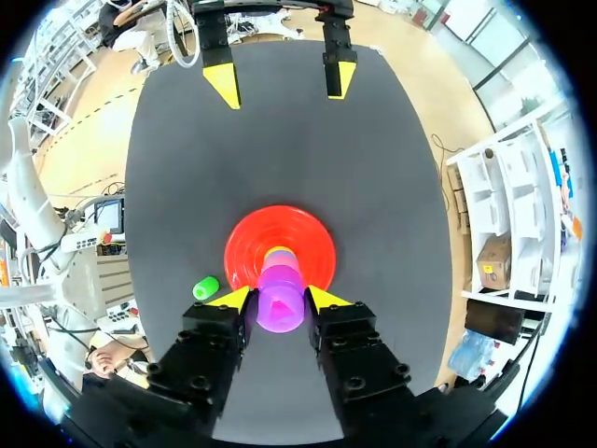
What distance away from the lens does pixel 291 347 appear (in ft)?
0.956

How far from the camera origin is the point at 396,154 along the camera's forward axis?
34.2cm

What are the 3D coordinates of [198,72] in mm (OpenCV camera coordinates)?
(-207, -340, 333)

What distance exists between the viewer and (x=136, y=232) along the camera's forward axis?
29.1 centimetres

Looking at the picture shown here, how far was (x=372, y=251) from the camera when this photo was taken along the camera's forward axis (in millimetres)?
319

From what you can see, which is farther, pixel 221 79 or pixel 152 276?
pixel 152 276

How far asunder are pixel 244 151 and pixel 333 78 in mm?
215

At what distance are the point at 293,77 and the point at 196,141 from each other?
0.798 ft

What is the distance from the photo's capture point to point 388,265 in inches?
12.54

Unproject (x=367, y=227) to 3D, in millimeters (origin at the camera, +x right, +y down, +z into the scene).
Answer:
(139, 16, 322)

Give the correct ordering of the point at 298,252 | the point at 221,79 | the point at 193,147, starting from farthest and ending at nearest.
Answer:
the point at 193,147
the point at 298,252
the point at 221,79

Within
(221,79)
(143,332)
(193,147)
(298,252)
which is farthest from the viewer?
(143,332)

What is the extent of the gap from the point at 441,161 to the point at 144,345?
2.502 m

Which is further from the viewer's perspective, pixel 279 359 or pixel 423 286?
pixel 423 286

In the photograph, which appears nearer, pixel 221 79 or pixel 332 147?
pixel 221 79

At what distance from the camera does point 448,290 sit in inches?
12.81

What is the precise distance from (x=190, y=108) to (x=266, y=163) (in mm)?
208

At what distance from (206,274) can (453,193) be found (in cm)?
171.0

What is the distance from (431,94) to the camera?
127.0 centimetres

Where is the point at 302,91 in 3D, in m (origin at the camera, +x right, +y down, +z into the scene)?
(0.032, -0.256, 0.341)

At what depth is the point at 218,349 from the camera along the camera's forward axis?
2.47 inches

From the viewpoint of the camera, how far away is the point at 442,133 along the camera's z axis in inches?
47.49

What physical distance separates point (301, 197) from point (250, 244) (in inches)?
4.37
